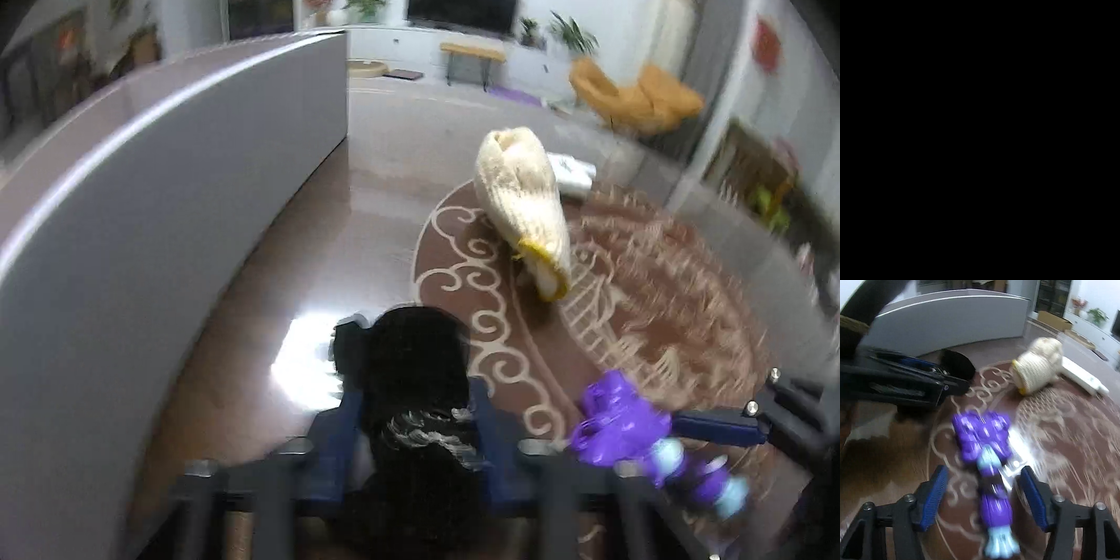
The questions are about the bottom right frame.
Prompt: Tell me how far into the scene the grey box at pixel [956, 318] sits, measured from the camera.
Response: 16.3 cm.

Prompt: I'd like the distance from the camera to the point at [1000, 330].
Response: 21.6 cm.

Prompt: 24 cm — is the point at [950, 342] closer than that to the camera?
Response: Yep.

